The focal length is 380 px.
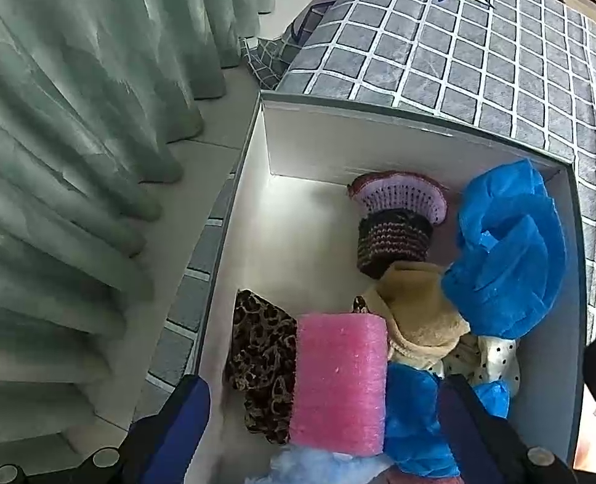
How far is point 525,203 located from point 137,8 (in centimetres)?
69.5

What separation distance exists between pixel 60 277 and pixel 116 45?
42.2cm

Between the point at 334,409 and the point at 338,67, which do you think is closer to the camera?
the point at 334,409

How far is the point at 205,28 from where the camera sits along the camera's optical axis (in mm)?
775

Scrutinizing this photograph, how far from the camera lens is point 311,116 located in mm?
219

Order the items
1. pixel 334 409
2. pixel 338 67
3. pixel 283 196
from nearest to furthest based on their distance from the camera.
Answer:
pixel 334 409, pixel 283 196, pixel 338 67

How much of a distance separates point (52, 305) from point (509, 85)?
28.63 inches

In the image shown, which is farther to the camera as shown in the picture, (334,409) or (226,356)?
(226,356)

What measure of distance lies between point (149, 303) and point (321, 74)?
0.70 m

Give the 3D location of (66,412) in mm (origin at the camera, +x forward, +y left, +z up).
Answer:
(633, 502, -343)

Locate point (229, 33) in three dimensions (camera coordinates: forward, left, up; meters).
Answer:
(0.913, 0.192, 0.574)

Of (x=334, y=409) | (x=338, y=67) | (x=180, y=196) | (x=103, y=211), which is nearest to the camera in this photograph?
(x=334, y=409)

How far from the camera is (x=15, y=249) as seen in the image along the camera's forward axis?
0.45 meters

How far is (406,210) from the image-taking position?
0.766ft

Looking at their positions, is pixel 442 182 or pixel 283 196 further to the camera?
pixel 283 196

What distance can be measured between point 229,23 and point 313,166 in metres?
0.83

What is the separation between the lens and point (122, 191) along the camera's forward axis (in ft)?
2.44

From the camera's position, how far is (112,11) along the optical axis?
51.1cm

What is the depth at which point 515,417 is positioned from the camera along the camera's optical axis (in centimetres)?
20.6

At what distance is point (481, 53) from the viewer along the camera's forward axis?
34.9 centimetres

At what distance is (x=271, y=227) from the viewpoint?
0.926 ft

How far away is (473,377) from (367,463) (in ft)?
0.28

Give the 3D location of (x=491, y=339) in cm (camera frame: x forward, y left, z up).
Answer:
(19.7, -11.5, -5.6)
